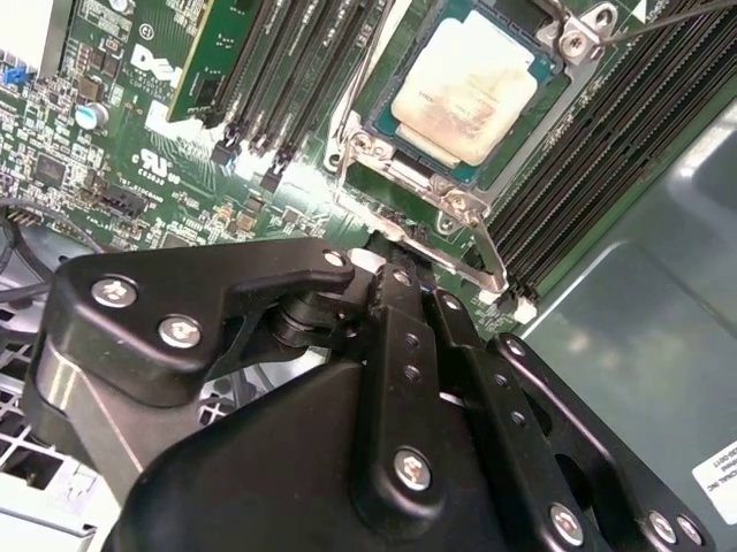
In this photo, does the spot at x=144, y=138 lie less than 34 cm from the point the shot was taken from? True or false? True
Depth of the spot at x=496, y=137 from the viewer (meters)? 0.174
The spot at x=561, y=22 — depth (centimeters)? 15.7
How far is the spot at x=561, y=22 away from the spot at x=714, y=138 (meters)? 0.079
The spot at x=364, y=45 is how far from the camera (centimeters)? 16.4
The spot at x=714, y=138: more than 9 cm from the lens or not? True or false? True
